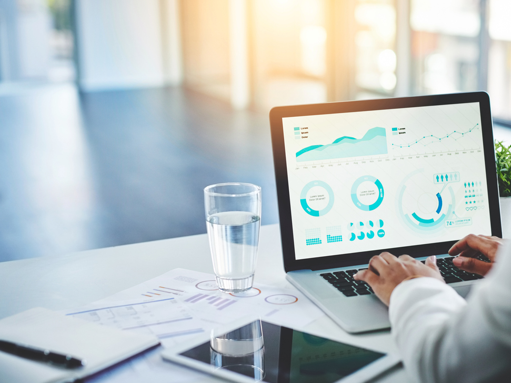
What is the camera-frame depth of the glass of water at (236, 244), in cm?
96.5
